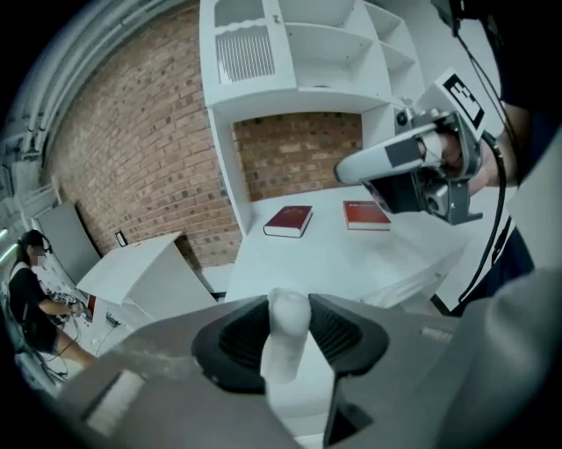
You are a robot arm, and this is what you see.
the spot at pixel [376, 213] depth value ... 49 cm
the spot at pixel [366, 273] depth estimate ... 30 cm
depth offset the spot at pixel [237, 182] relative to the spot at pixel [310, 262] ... 16 cm
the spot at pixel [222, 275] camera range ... 98 cm
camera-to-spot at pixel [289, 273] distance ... 34 cm
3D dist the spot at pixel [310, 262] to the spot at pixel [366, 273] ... 15 cm
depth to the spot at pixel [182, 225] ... 77 cm
